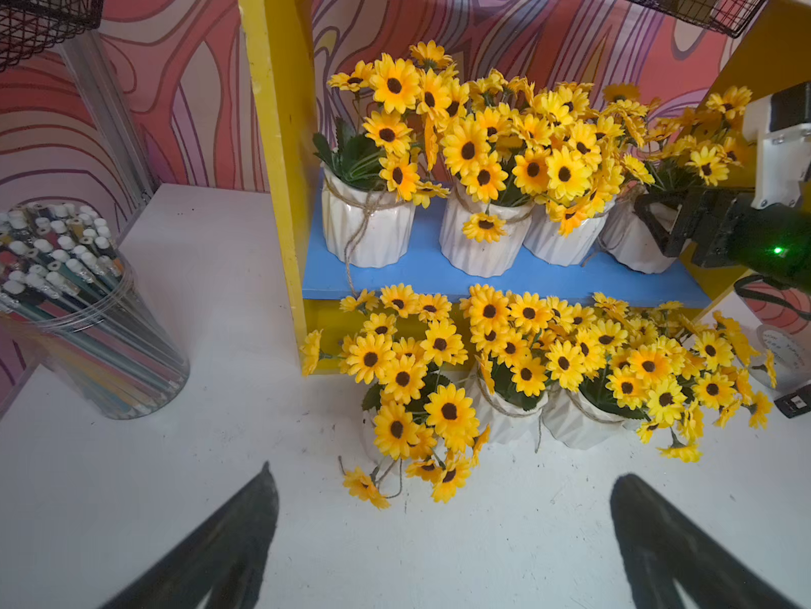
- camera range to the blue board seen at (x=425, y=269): 36 cm
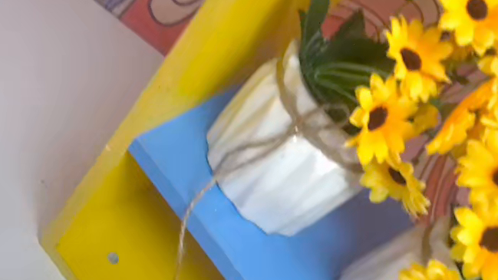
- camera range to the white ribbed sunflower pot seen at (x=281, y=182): 27 cm
